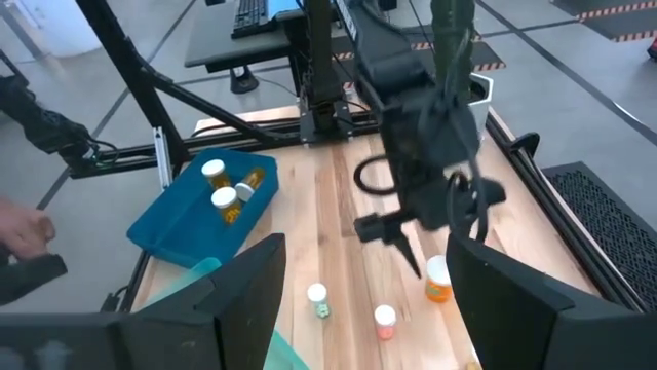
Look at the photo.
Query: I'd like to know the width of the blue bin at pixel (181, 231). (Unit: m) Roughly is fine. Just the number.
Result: 0.27
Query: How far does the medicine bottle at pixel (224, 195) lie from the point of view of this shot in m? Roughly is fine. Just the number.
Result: 0.62
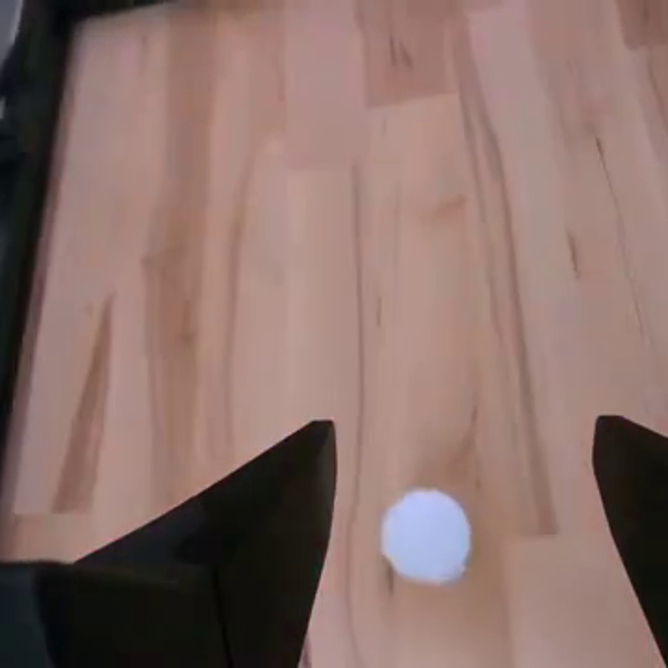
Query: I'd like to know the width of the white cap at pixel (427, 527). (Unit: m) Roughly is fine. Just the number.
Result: 0.03
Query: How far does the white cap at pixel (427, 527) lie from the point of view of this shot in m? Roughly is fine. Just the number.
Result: 0.18
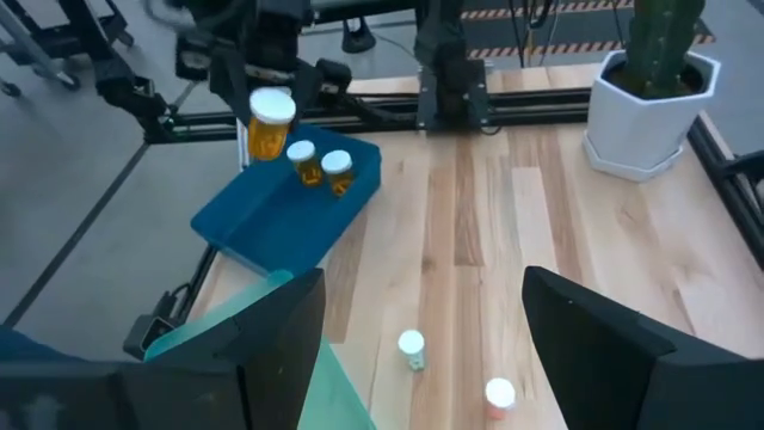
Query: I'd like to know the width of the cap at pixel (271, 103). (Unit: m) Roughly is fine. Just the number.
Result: 0.05
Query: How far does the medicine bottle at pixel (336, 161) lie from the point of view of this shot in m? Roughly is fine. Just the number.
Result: 0.60
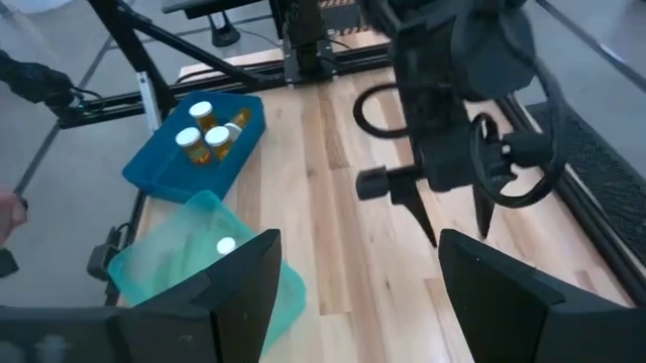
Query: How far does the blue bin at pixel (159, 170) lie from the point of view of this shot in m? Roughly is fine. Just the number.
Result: 0.68
